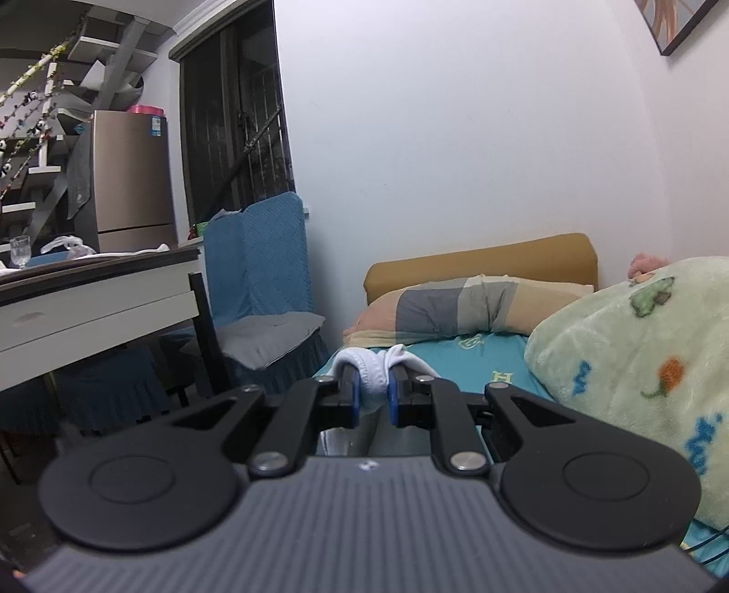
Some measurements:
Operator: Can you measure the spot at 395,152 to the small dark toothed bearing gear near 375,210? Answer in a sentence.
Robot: I can't spot any small dark toothed bearing gear.
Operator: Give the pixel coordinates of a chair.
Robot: 260,283
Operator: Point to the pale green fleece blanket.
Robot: 638,356
